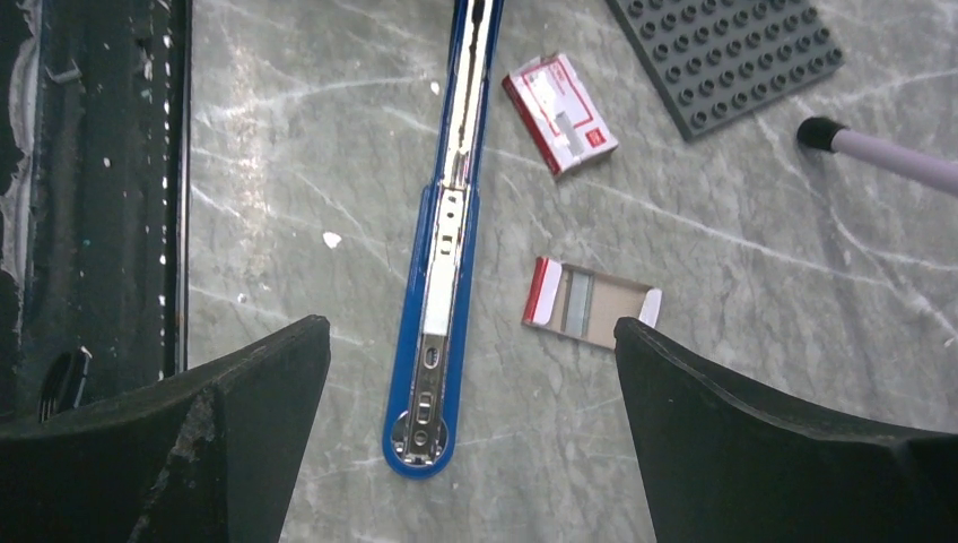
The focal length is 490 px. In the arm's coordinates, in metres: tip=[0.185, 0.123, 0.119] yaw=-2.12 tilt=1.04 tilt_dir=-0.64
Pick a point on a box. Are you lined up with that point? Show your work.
Box: pixel (554, 104)
Going straight down, the gripper lands at: (449, 337)
Error right in the image ≈ 0.060 m
Error up in the image ≈ 0.133 m
Image right, in the arm's axes = (cos(yaw), sin(yaw)) = (cos(-2.12), sin(-2.12)) = (-0.522, -0.853)
Image up, in the arm's axes = (-sin(yaw), cos(yaw)) = (0.853, -0.522)
Move = error right * image right + error up * image up = 0.060 * (-0.522, -0.853) + 0.133 * (0.853, -0.522) = (0.082, -0.121) m
Target = tip + move = (0.185, 0.123) + (0.082, -0.121) = (0.267, 0.002) m
Distance to move = sqrt(0.082^2 + (-0.121)^2) = 0.146 m
Lined up (within 0.02 m)? 0.146 >= 0.02, so no
